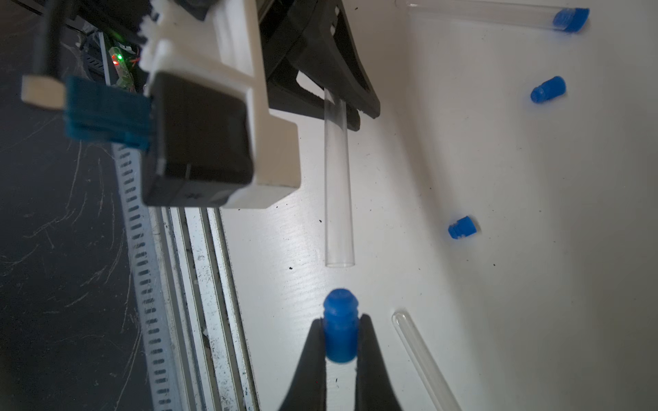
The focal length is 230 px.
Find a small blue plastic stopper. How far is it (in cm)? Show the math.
Location: (462, 228)
Edge pixels: (450, 234), (473, 223)
Span in the image = sqrt((473 - 450)**2 + (234 - 223)**2) = 25 px
Real span ~ 2.2 cm
Depth = focal length * real span / span in the image = 230 * 2.2 / 25 = 20.2 cm
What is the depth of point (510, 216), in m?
0.22
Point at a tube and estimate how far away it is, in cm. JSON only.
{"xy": [551, 17], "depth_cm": 21.9}
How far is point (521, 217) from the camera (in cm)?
21.5
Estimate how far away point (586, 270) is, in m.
0.20
